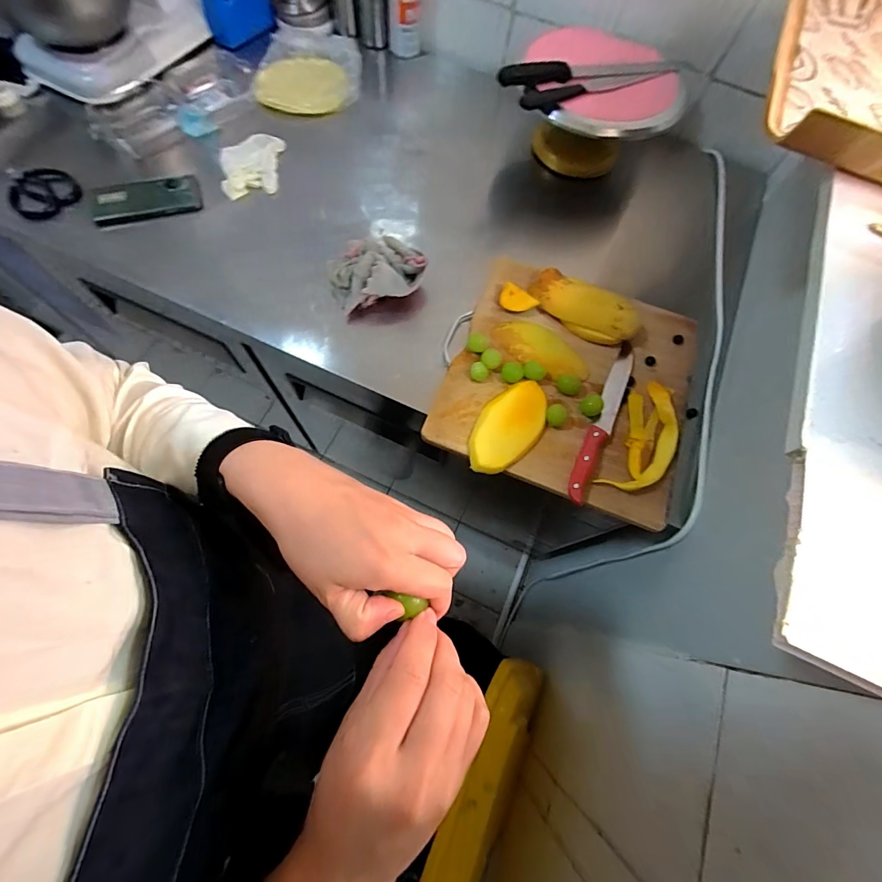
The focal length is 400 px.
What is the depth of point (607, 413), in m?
0.552
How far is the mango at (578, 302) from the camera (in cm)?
61.7
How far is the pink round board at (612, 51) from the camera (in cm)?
69.3
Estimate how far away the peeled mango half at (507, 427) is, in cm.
54.4
